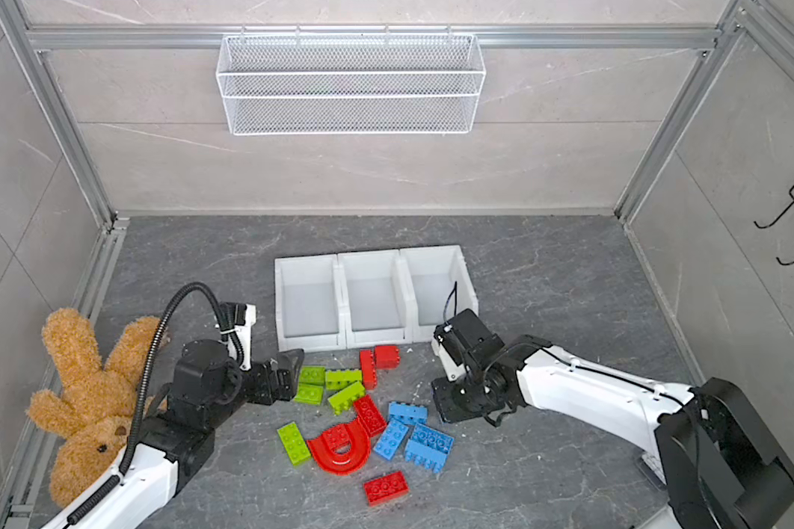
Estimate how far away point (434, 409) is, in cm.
94.0
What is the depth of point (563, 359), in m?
0.62
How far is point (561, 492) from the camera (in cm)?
85.0
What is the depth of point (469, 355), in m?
0.72
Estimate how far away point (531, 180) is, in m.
1.21
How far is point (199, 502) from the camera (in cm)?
83.9
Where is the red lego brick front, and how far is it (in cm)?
(391, 485), 83.5 cm
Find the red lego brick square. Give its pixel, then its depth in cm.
(386, 357), 98.1 cm
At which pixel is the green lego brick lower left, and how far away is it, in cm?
(310, 394), 94.5 cm
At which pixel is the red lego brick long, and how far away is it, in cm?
(368, 365), 96.5 cm
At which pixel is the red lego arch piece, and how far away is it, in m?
(342, 451), 0.887 m
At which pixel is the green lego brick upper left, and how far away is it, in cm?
(316, 374), 97.5 cm
